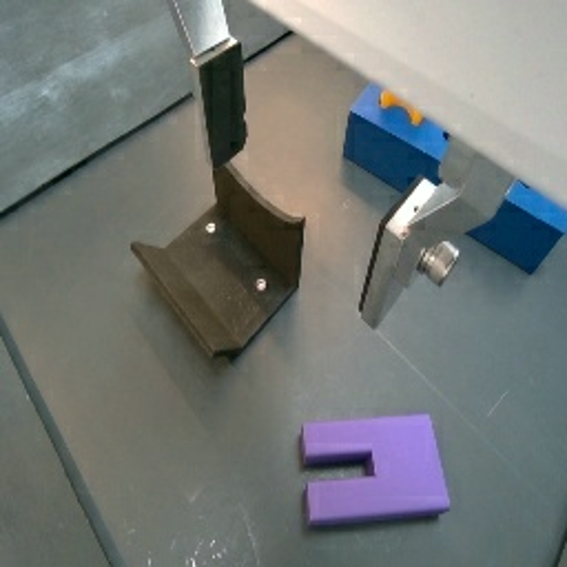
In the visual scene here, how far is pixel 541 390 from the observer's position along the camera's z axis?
0.30 meters

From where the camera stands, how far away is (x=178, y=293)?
0.992 ft

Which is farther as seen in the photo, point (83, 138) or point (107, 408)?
point (83, 138)

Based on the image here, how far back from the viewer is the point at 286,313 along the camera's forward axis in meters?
0.33

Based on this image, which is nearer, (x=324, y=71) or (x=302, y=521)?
(x=302, y=521)

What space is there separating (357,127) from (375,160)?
3.6cm

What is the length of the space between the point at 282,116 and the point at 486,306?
30.0 cm

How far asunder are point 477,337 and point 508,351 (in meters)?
0.03

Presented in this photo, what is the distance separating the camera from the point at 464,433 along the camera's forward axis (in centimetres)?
28.3

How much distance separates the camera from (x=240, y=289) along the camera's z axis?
1.096 feet

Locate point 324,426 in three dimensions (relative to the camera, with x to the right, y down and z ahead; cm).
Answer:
(3.6, 8.2, 26.4)

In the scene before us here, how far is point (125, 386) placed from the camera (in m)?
0.30

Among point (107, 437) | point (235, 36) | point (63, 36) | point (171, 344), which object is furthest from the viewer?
point (235, 36)

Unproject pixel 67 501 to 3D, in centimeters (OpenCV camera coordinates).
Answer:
(-15.0, 11.7, 24.5)

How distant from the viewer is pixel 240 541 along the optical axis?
0.25 meters

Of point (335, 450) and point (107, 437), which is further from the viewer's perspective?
point (107, 437)

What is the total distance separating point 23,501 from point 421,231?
0.905ft

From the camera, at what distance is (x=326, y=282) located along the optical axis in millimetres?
347

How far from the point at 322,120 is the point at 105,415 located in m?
0.36

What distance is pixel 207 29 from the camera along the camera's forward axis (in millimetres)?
146

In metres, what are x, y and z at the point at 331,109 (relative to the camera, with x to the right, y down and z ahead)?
(0.074, -0.179, 0.471)

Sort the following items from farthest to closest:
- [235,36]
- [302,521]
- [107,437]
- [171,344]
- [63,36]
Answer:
[235,36], [63,36], [171,344], [107,437], [302,521]

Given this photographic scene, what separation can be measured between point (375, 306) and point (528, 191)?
0.31m
